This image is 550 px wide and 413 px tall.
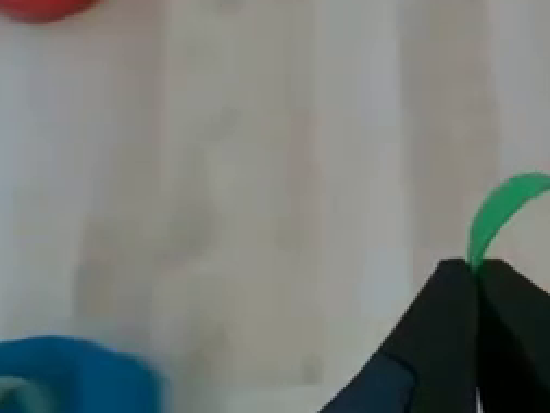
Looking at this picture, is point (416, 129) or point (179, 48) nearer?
point (416, 129)

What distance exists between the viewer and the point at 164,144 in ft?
1.327

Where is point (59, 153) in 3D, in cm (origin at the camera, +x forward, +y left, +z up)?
(43.3, 12.1, 3.2)

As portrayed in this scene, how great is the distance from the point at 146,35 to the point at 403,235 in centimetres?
20.1

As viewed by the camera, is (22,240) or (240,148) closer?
(240,148)

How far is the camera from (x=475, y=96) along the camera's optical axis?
33.4 centimetres

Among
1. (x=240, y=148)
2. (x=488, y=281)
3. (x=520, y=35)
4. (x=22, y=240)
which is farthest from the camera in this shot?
(x=22, y=240)

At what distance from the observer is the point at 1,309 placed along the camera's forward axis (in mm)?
422

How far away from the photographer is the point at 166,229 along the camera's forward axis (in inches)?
15.38

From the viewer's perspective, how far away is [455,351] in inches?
2.88

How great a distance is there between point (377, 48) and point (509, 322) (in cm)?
30.0

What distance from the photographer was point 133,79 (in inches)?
16.71

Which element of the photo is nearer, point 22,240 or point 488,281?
point 488,281

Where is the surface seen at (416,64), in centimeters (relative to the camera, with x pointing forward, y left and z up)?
(35.1, -7.2, 7.3)

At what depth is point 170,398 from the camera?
1.202 ft

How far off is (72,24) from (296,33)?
15.2 centimetres

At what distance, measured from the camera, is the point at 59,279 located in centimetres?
41.1

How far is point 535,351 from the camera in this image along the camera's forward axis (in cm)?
7.2

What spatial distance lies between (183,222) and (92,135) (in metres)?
0.084

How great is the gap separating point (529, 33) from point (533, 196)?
84 millimetres

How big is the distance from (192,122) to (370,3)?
118 millimetres

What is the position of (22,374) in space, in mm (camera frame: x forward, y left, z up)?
(384, 123, -83)

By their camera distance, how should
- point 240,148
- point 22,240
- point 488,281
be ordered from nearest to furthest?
point 488,281 < point 240,148 < point 22,240
